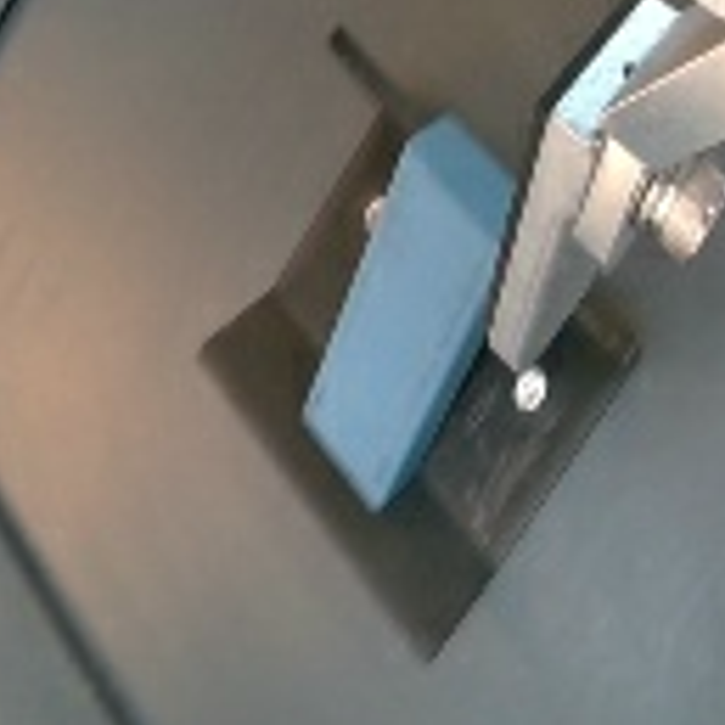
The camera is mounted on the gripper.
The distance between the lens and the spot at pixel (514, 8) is 34.0 centimetres.
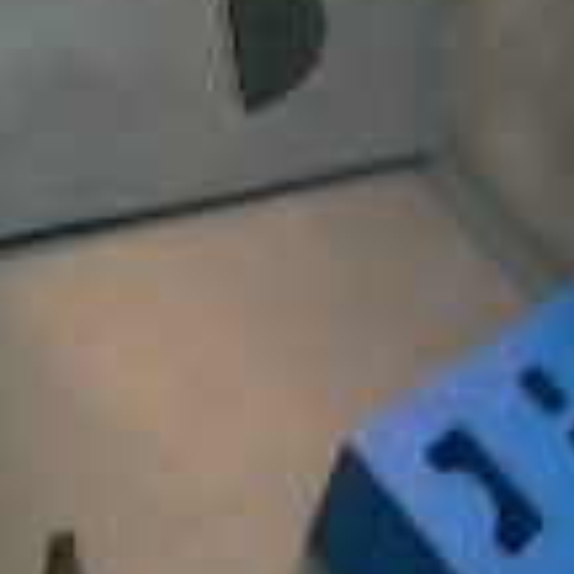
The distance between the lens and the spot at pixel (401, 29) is 60.9 centimetres.
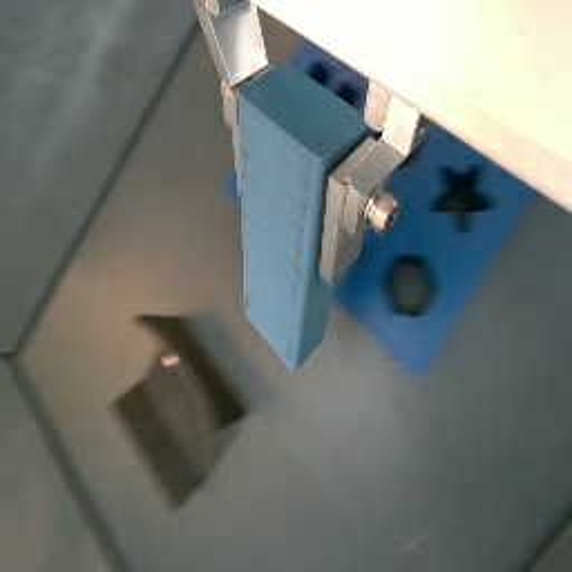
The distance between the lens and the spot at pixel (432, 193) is 29.4 centimetres.
